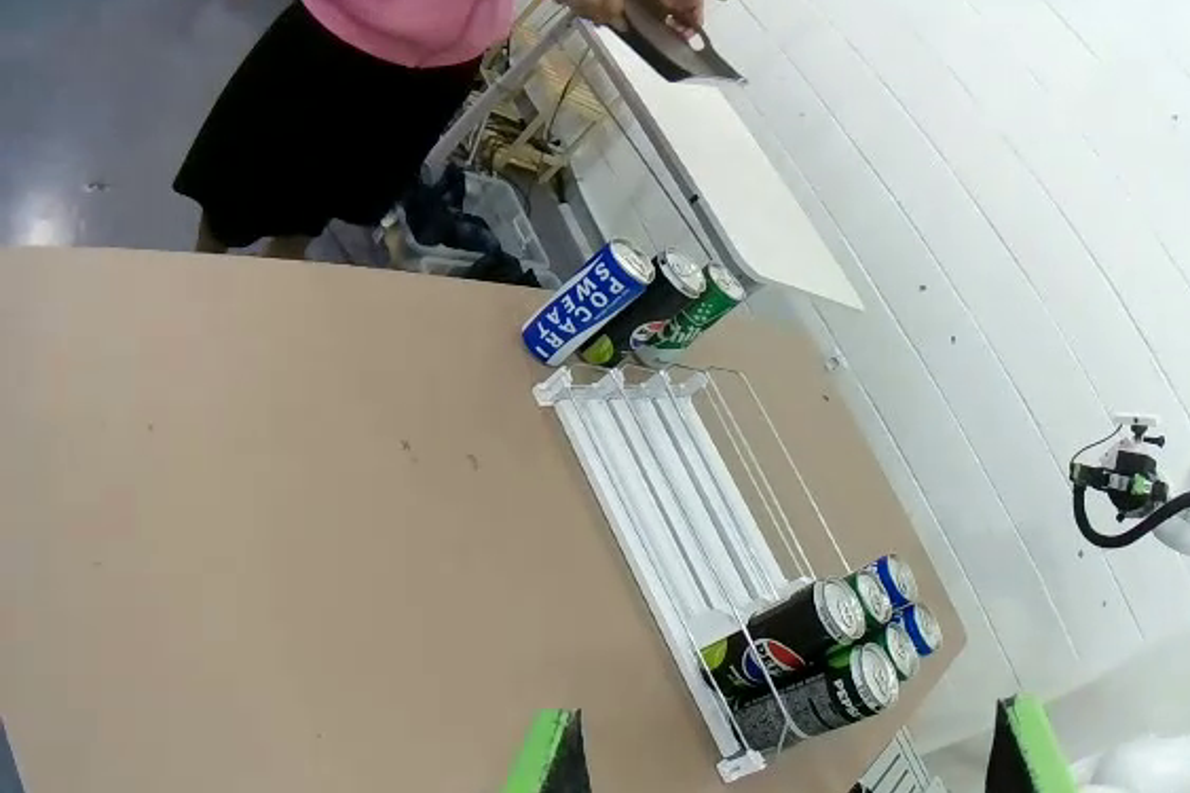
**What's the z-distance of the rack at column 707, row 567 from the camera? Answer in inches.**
approximately 28.2 inches

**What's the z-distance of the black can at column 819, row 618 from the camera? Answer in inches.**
approximately 21.9 inches

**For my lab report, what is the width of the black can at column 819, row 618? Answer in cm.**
approximately 5.3 centimetres

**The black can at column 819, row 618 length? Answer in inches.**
approximately 5.2 inches

